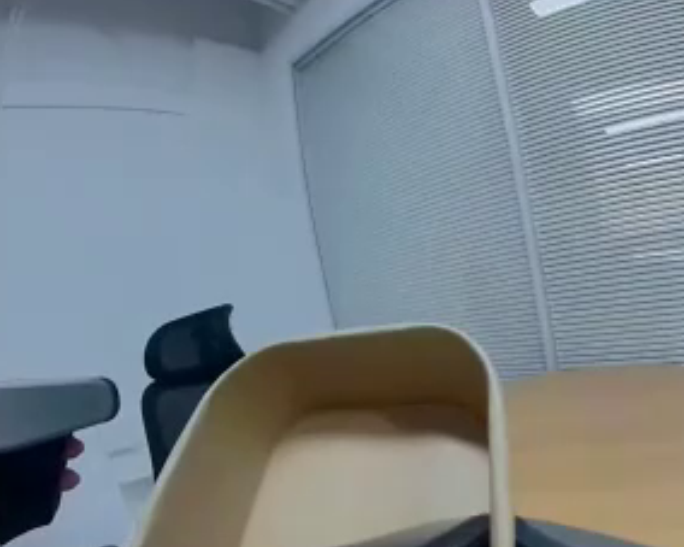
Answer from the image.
[request] camera to point (555, 259) distance pls
Use meters. Number only.
[reply] 1.0
[request] Quick one: how much further out is point (466, 326) than point (665, 384)? Use meters. Number only.
[reply] 0.7
[request] Find the distance between point (466, 172) and the camera. Use meters. Number only.
[reply] 1.3
